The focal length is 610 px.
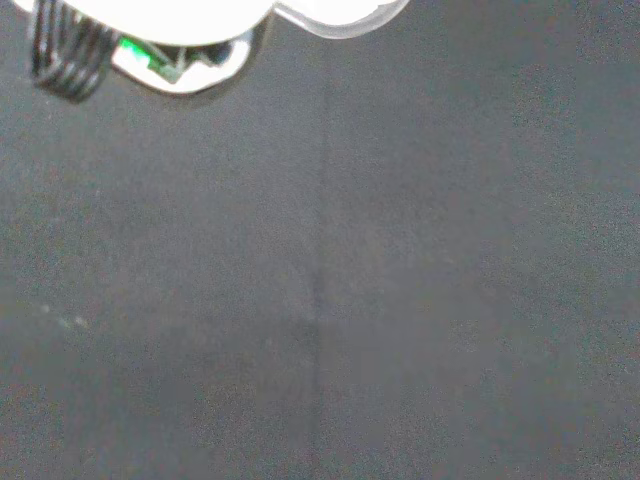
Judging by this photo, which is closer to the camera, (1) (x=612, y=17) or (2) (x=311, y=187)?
(2) (x=311, y=187)

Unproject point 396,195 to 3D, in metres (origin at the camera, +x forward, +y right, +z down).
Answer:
(0.324, 0.039, -0.024)

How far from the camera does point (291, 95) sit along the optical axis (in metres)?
0.342

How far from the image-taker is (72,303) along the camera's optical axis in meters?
0.253

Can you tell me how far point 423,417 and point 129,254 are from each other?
146 mm

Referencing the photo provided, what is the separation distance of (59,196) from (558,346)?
245mm

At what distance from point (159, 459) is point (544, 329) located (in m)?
0.189

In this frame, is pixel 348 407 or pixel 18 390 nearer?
pixel 18 390

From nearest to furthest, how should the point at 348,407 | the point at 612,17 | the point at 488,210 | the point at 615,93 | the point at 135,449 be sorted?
the point at 135,449 → the point at 348,407 → the point at 488,210 → the point at 615,93 → the point at 612,17

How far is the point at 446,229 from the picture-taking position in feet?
1.053

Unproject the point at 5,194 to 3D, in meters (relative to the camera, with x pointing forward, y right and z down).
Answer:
(0.270, -0.139, -0.020)

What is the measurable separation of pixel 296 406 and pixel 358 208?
0.108 metres

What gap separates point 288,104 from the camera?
33.8cm

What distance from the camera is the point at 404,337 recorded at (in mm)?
282

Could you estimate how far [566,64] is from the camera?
16.49 inches

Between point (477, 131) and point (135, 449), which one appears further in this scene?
point (477, 131)

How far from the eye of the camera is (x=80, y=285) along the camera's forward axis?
25.7 centimetres

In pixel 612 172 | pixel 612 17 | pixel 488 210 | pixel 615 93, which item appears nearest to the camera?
pixel 488 210

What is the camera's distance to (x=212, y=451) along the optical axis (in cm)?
23.7

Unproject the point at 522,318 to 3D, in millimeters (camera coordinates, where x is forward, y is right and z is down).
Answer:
(304, 99, 38)

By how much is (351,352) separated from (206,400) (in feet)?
0.218

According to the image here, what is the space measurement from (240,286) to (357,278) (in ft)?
0.185

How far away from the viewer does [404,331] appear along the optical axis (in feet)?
0.931
